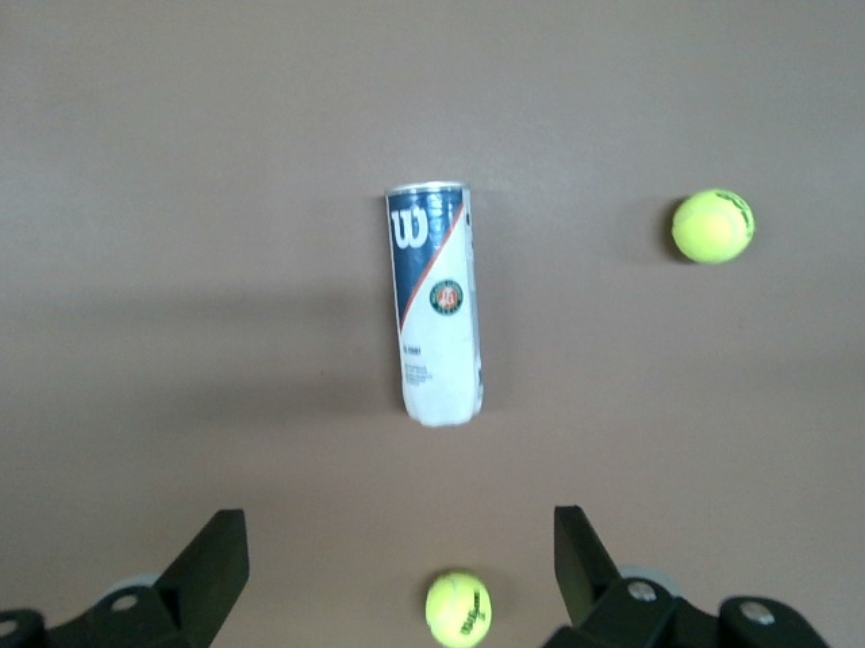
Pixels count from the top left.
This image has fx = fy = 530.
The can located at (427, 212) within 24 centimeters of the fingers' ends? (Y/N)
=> N.
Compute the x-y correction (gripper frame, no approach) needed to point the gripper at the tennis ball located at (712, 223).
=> It's 25.9 centimeters right and 11.6 centimeters up.
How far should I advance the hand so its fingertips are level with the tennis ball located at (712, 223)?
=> The tennis ball located at (712, 223): 30.8 centimeters.
